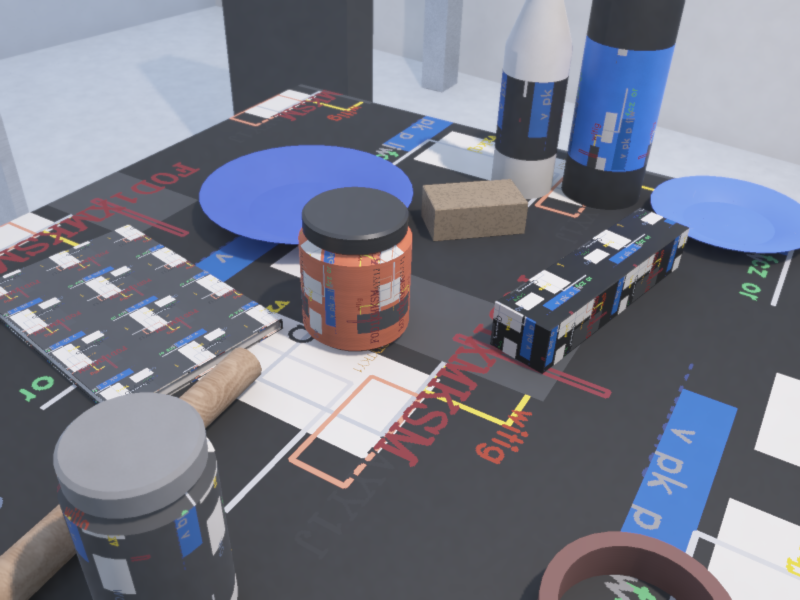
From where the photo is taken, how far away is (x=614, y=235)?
60.4 centimetres

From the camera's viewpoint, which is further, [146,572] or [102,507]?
[146,572]

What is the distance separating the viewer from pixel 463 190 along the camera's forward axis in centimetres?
67.7

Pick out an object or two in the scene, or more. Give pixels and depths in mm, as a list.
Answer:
- box (473, 209): 654 mm

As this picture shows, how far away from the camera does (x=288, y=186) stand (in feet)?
2.41

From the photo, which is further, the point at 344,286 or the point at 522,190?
the point at 522,190

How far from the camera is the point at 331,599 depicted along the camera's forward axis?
1.247 ft

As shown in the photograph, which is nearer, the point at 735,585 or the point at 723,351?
the point at 735,585

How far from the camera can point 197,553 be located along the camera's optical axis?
0.32 m

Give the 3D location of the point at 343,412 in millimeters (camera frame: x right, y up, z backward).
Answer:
(-36, -72, -489)

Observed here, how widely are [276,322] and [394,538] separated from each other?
0.660 feet

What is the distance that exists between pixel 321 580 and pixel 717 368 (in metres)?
0.32

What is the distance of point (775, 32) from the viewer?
251.9 centimetres

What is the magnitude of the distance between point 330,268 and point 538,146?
29.8 cm

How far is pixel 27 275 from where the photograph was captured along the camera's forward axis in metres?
0.59

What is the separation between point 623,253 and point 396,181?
0.23m

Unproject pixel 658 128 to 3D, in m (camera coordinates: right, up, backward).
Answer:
(0.985, 0.654, -2.896)

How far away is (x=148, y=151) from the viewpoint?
2.61 meters
